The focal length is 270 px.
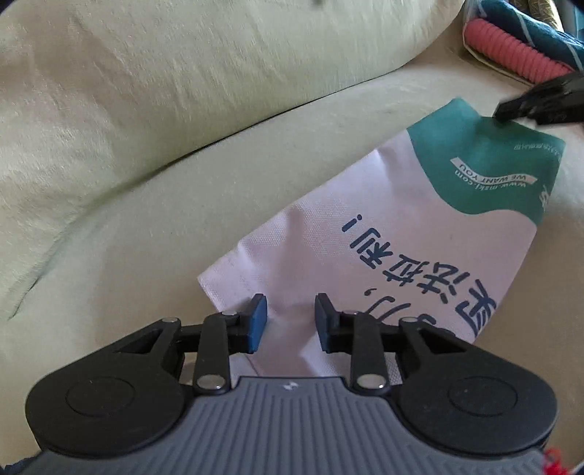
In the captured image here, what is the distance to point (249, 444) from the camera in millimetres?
41

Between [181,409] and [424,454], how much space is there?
52 millimetres

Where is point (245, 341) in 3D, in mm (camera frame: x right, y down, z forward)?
(-18, 37, 96)

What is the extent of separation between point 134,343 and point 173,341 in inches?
0.53

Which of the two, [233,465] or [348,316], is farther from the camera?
[348,316]

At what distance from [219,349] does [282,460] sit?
1.69 inches

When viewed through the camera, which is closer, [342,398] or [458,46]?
[342,398]

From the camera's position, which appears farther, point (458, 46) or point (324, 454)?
point (458, 46)

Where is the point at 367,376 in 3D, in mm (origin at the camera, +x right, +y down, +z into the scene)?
(19, 34, 62)

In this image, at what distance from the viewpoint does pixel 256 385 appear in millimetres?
60

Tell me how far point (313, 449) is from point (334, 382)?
0.022 metres

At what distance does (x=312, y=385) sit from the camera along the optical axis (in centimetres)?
6.0

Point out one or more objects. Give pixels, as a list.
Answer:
- shopping bag (398, 241)

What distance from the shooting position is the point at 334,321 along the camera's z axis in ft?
0.345

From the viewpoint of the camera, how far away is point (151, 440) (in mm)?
39

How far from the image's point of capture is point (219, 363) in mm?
68

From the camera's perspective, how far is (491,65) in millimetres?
370

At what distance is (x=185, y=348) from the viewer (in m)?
0.088
